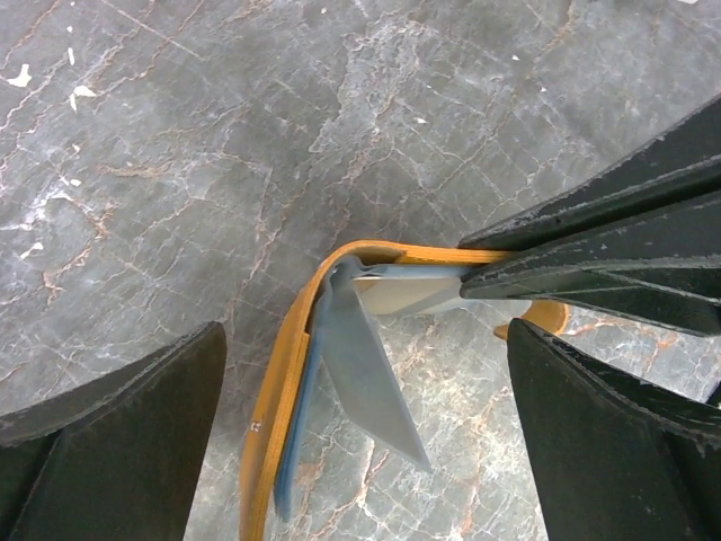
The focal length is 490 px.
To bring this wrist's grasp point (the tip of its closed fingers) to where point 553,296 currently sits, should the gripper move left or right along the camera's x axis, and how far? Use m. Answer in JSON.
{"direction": "right", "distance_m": 0.058}

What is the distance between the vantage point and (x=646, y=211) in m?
0.113

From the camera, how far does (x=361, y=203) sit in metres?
0.241

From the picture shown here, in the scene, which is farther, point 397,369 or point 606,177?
point 397,369

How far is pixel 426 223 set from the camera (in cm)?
24.6

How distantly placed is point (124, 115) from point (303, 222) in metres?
0.094

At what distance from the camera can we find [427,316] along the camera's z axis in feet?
0.786

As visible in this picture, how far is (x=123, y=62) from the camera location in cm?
22.5

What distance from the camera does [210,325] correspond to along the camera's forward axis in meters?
0.141

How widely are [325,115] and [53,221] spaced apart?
13.1 cm

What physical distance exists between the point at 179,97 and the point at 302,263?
96 mm

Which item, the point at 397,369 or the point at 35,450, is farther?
the point at 397,369

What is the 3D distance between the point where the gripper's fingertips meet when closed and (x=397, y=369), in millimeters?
89

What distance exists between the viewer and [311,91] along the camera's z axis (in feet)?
0.798

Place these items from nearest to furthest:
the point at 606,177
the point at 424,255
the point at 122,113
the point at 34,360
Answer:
the point at 606,177
the point at 424,255
the point at 34,360
the point at 122,113

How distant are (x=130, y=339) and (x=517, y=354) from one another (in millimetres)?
161

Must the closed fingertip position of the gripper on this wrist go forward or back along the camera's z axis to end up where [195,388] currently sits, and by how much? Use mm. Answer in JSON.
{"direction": "back", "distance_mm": 27}

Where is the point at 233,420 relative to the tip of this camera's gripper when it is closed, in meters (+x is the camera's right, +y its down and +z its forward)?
(-0.057, 0.047, 0.065)

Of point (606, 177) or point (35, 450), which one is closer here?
point (35, 450)

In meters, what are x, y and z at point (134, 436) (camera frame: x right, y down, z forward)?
(-0.042, 0.031, 0.092)

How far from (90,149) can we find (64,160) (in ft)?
0.038

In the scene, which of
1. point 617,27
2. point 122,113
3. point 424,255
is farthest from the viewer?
point 617,27

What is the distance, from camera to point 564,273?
12.7 cm

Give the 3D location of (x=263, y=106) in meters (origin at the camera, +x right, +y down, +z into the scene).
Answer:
(-0.047, -0.079, 0.237)

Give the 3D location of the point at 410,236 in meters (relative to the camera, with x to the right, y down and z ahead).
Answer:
(0.025, -0.017, 0.244)

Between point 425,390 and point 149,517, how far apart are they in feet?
0.510

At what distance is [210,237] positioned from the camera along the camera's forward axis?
22.3 cm
